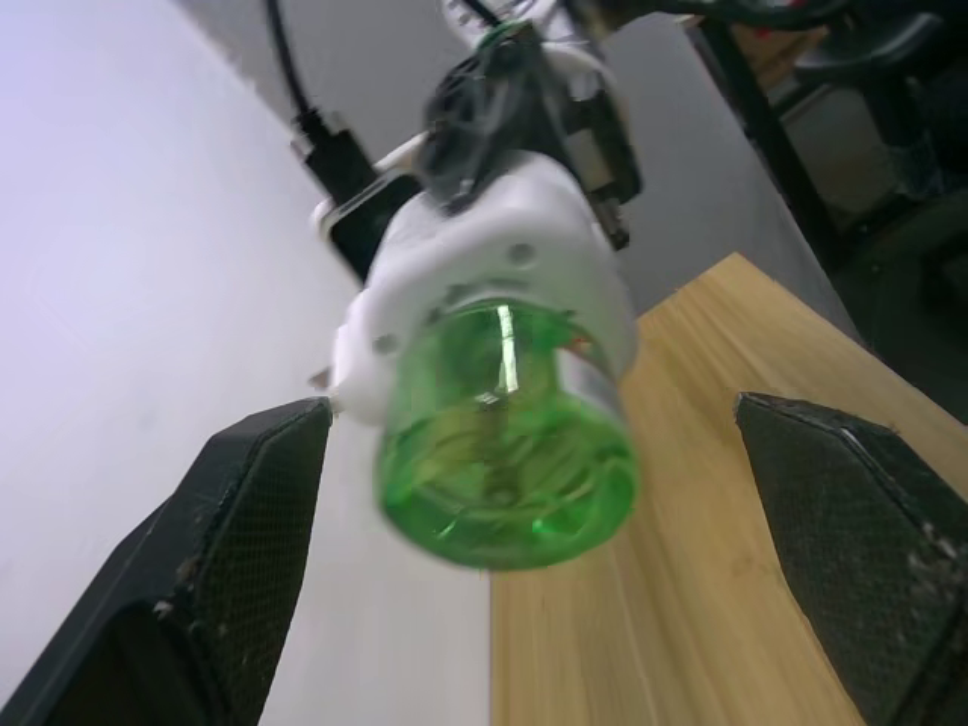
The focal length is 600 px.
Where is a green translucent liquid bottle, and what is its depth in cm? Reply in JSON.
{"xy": [478, 412], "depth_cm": 9.3}
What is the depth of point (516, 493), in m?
0.10
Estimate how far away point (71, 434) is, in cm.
25.5
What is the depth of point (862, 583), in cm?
7.0
